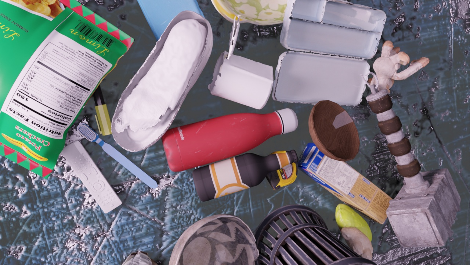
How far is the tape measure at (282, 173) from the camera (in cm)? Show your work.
Endpoints: (277, 150), (277, 189)
Real size ~ 7.2 cm
Size in the image = 189 - 150 = 39 px
Focal length ~ 340 px
Distance = focal length * real size / size in the image = 340 * 7.2 / 39 = 62.8 cm
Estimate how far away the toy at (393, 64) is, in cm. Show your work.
Endpoints: (383, 43), (428, 63)
Real size ~ 9.4 cm
Size in the image = sqrt((428 - 383)**2 + (63 - 43)**2) = 49 px
Distance = focal length * real size / size in the image = 340 * 9.4 / 49 = 65.2 cm
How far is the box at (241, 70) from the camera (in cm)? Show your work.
Endpoints: (239, 14), (212, 94)
Real size ~ 13.7 cm
Size in the image = sqrt((239 - 212)**2 + (94 - 14)**2) = 84 px
Distance = focal length * real size / size in the image = 340 * 13.7 / 84 = 55.5 cm
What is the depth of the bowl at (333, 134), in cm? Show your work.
Endpoints: (333, 102), (334, 159)
Real size ~ 10.3 cm
Size in the image = sqrt((334 - 333)**2 + (159 - 102)**2) = 57 px
Distance = focal length * real size / size in the image = 340 * 10.3 / 57 = 61.4 cm
